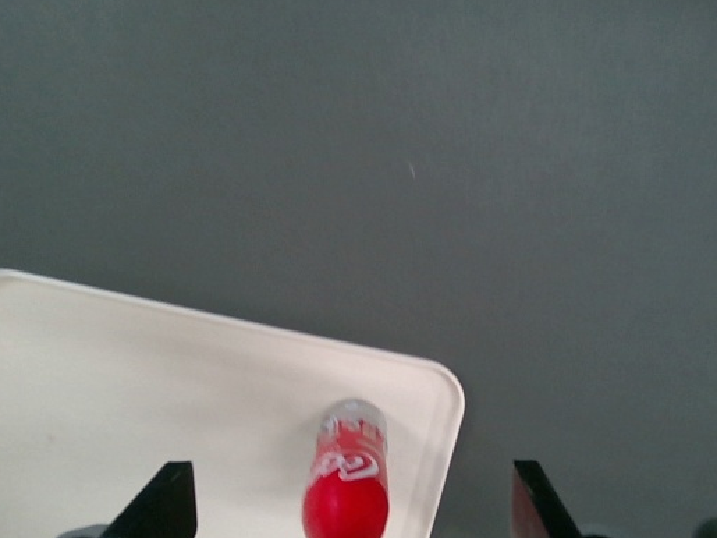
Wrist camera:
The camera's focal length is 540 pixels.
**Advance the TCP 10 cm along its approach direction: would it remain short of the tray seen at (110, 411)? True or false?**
True.

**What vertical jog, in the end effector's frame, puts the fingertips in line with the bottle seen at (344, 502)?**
2.9 in down.

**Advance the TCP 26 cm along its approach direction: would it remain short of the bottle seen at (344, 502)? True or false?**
False.

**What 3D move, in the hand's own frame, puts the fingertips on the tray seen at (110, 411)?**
7.9 in left, 3.0 in down and 9.7 in forward.

